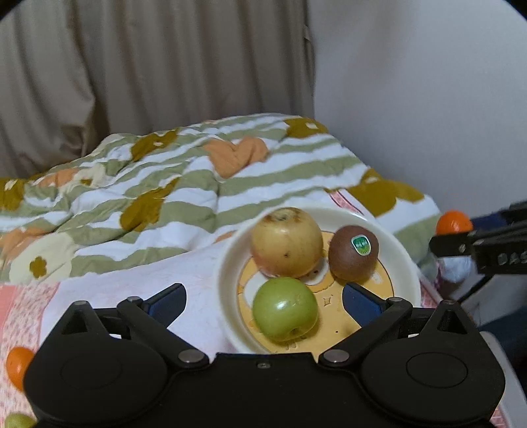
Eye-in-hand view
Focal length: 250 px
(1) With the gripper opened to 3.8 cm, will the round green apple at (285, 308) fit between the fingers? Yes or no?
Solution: No.
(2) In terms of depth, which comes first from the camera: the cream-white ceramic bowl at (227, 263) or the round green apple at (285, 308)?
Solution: The round green apple.
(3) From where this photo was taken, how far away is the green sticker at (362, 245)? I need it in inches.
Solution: 8.9 in.
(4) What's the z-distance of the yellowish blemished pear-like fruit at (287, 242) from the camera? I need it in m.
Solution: 0.218 m.
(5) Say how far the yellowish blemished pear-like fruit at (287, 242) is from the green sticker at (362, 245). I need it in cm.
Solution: 7.5 cm.
